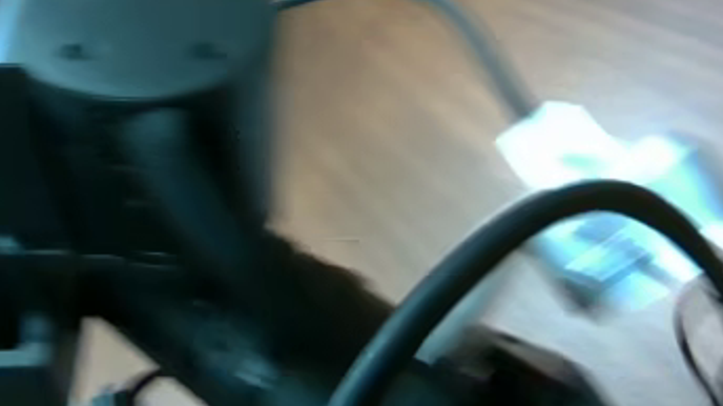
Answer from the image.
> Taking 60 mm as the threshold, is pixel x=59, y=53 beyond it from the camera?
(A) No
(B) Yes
B
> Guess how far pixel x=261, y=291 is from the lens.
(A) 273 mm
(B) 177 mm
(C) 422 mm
B
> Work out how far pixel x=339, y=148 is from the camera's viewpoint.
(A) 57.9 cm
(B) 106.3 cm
A
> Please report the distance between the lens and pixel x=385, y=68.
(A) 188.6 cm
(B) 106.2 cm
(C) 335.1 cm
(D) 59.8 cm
D
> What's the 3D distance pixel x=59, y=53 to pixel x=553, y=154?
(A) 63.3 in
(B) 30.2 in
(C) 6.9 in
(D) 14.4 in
D
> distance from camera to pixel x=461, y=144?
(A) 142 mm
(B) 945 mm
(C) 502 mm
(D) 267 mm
C
